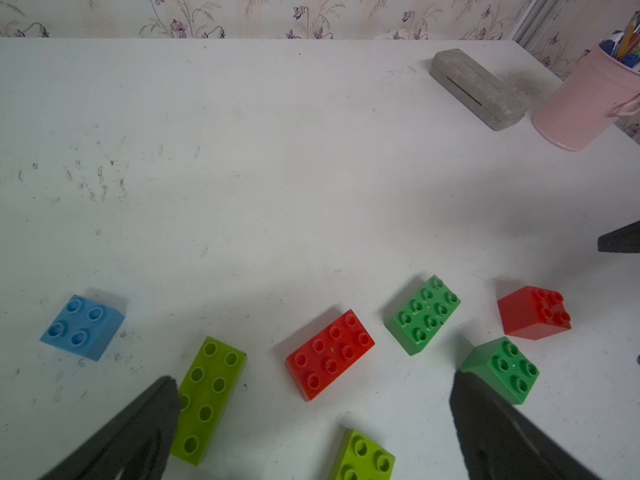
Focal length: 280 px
### Approach-axis distance from fingertips to the lime green lego brick seen at (210, 382), please. Reply in plain English.
Still 6.1cm.

### What's the fingertip-to-target distance if the target is the green toy brick seen at (419, 321)? Reply in plain English.
The gap is 16.5cm.

### Which side would I find the lime green lego brick seen at (210, 382) on relative to my fingers, left or right? Reply in plain English.
The answer is left.

### Could you estimate how far the blue brick seen at (87, 322) is from the fingertips of the gripper? Reply in plain English.
I estimate 18.4cm.

